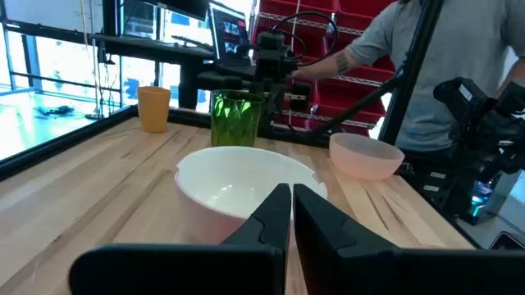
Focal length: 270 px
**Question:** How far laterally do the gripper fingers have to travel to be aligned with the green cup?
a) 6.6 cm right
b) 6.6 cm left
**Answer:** b) 6.6 cm left

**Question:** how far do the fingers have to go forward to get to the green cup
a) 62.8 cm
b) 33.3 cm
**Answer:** b) 33.3 cm

